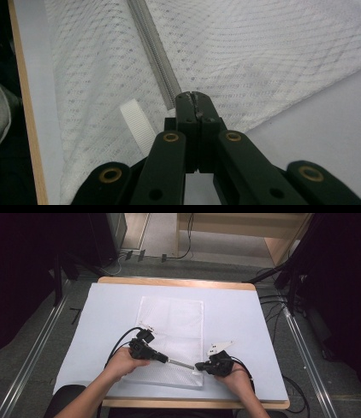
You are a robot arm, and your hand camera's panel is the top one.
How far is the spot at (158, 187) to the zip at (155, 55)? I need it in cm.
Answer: Approximately 10.1 centimeters
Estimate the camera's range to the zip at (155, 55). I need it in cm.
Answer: Approximately 13.2 centimeters
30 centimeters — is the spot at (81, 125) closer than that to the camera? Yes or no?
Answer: Yes
